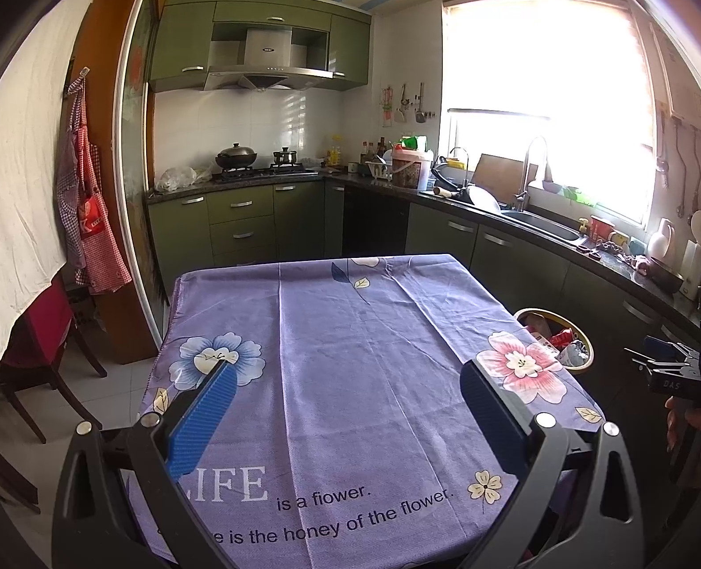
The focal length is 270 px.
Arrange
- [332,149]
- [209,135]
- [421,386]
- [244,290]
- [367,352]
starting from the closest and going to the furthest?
[421,386]
[367,352]
[244,290]
[209,135]
[332,149]

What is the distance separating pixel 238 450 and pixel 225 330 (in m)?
0.214

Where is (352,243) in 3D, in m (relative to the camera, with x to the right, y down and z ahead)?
(0.012, -0.271, 1.796)

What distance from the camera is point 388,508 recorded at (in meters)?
0.180

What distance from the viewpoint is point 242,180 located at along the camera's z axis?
1638mm

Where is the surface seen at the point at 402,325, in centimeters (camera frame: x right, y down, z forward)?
(8.5, 6.7, 43.5)

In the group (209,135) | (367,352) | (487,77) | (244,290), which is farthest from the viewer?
(209,135)

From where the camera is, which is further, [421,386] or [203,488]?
[421,386]

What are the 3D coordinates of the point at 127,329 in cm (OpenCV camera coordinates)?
(-114.6, 22.8, 104.2)

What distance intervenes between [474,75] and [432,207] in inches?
43.74

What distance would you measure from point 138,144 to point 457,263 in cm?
182.9

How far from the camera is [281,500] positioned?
182 millimetres

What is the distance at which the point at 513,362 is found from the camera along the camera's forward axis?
35.4 centimetres

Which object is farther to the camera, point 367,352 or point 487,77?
point 487,77

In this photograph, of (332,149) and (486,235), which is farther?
(332,149)

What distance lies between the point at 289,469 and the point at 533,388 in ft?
1.090

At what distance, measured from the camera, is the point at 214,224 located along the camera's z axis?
1.607 m

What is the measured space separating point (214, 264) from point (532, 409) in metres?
1.886

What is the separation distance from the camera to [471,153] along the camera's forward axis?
5.013 feet

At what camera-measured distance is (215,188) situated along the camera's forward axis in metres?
1.514

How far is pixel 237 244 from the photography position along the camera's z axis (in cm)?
175.3

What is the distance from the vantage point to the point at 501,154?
1.349m

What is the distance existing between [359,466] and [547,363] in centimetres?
33.7
